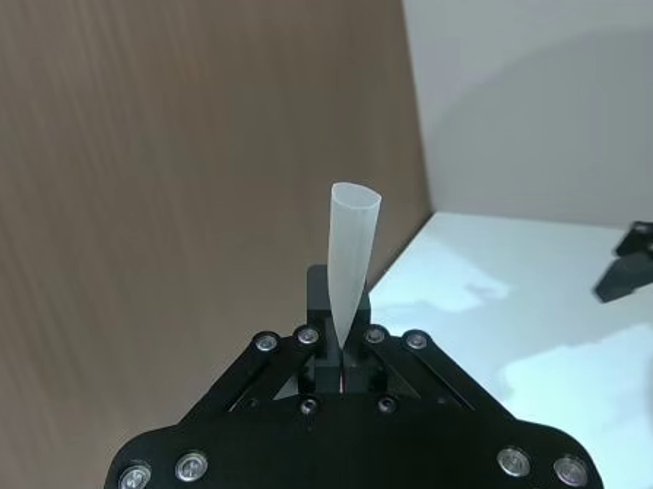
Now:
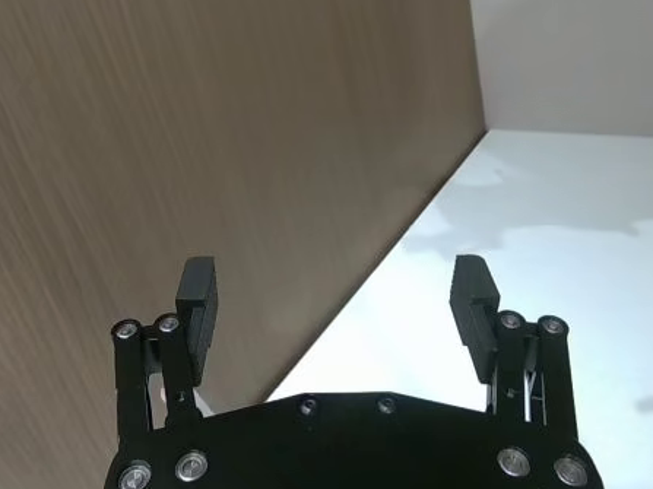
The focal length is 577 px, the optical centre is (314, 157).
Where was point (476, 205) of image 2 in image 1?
[419, 284]
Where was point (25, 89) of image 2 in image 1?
[24, 202]
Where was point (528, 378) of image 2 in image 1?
hidden
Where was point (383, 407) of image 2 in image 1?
on the gripper
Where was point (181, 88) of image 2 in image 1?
[154, 192]
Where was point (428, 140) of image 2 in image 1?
[376, 225]
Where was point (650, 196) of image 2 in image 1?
[569, 280]
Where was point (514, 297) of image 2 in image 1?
hidden
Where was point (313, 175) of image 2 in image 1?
[268, 261]
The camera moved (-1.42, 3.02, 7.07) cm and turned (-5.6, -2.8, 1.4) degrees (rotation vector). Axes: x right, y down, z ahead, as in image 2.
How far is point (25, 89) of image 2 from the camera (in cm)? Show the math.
Match in image 1: (24, 202)
Lens distortion: small
Without the rotation = (24, 202) rotated by (5.6, 2.8, -1.4) degrees = (60, 152)
Disparity in y = 152 - 89 = 63 px
Pixels from centre = 152 - 157 = -5 px
Depth = (focal length * move down - pixels from centre * move ahead) / disparity = (577 * 3.02 - (-5) * 7.07) / 63 = (1742.54 - (-35.35)) / 63 = 1777.89 / 63 = 28.2 cm
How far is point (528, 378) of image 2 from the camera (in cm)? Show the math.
Match in image 1: hidden, so can't triangulate
Depth ~ 15.0 cm
